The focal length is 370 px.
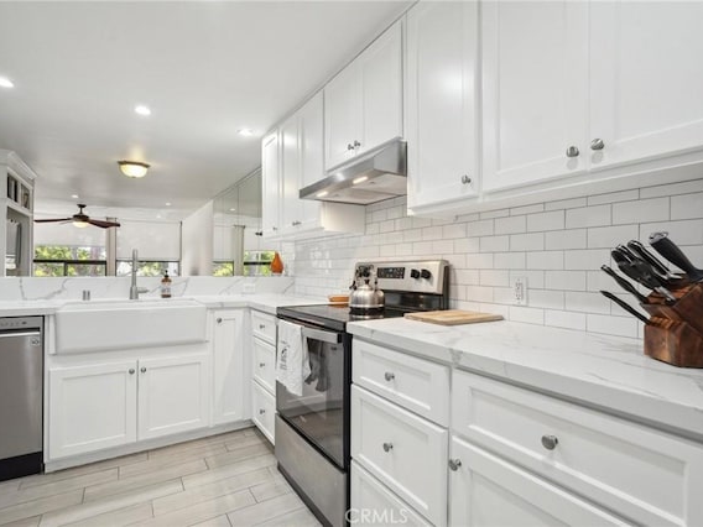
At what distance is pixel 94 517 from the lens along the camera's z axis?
1738 millimetres

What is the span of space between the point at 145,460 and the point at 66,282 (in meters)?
1.41

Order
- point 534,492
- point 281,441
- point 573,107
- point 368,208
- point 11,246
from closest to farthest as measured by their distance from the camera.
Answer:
point 534,492 < point 573,107 < point 281,441 < point 368,208 < point 11,246

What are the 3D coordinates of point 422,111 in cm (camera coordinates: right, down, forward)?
(32, -68, 165)

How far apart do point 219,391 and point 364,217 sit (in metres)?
1.61

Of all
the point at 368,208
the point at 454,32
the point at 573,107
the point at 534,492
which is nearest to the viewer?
the point at 534,492

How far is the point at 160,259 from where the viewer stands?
3565 mm

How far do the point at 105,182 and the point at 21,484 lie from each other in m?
3.41

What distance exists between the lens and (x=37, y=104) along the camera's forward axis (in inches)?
98.0

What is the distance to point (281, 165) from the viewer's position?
291 cm

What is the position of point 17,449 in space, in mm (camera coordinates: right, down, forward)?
(-1887, 1053, 2035)

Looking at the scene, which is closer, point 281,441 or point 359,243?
point 281,441

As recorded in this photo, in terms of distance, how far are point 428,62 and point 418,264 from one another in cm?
96

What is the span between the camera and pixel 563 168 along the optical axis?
1159 mm

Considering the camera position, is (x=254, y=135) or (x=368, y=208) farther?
(x=254, y=135)

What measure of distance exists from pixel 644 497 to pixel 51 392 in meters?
2.69

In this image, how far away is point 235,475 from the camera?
2.11m

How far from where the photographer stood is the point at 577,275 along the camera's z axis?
4.60ft

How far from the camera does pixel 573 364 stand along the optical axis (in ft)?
2.96

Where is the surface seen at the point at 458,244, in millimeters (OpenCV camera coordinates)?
(541, -97, 1873)

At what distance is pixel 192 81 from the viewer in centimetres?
226

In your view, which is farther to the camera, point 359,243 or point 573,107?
point 359,243

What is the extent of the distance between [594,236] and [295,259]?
103 inches
